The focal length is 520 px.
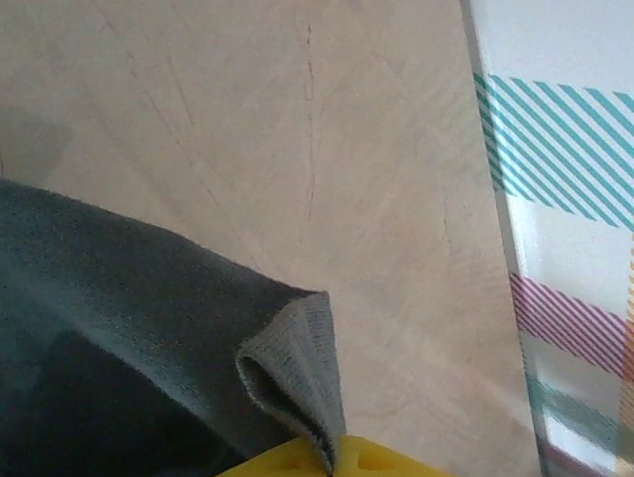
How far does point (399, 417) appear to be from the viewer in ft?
1.110

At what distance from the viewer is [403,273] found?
281mm

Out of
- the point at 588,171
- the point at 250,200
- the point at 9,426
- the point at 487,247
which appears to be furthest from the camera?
the point at 487,247

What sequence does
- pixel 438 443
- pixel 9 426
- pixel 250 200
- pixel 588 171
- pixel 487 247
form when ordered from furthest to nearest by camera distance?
pixel 438 443 > pixel 487 247 > pixel 588 171 > pixel 250 200 > pixel 9 426

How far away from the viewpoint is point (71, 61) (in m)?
0.143

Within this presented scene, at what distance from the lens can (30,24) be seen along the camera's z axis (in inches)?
5.30

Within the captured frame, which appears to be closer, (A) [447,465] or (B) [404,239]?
(B) [404,239]

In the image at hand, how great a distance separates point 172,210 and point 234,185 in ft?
0.082

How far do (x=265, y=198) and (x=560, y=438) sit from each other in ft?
1.761

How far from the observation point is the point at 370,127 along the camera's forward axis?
0.227 metres

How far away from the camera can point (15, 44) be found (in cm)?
13.4

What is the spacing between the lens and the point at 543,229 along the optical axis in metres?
0.326

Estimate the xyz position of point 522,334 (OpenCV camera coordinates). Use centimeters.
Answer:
(18.2, 8.5, 44.8)

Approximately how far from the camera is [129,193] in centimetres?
16.6

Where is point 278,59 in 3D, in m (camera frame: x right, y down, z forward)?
(-0.014, -0.062, 0.185)

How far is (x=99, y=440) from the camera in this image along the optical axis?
0.162 metres

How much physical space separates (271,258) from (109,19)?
0.344ft

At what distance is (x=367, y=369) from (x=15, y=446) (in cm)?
18.3

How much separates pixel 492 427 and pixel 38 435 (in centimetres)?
41.1

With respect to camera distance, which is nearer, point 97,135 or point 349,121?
point 97,135

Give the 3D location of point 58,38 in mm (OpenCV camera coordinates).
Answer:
(-68, -52, 140)

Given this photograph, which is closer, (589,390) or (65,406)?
(65,406)

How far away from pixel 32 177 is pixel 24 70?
0.093 feet
